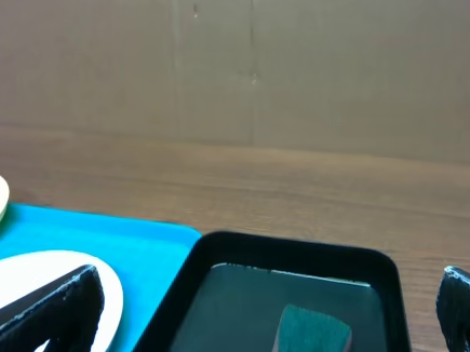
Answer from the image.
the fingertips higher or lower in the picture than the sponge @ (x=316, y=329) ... higher
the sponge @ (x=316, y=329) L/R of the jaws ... right
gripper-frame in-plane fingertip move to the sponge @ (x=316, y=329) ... 3.5 cm right, then 15.7 cm down
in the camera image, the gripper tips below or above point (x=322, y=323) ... above
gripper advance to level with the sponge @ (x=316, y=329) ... 11.4 cm
